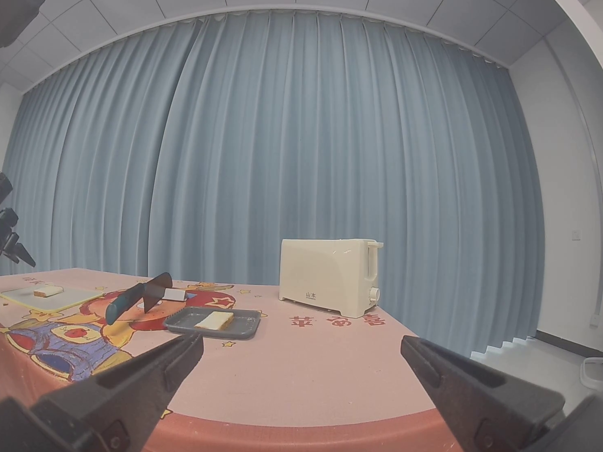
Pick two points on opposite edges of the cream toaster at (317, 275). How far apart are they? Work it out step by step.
Physical size ≈ 23.5 cm
Endpoints: (280, 273), (377, 279)
Size in pixels = sqrt((377 - 280)^2 + (279 - 273)^2) = 97 px
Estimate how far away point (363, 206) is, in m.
1.255
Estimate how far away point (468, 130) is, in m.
1.290
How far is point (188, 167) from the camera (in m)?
1.186
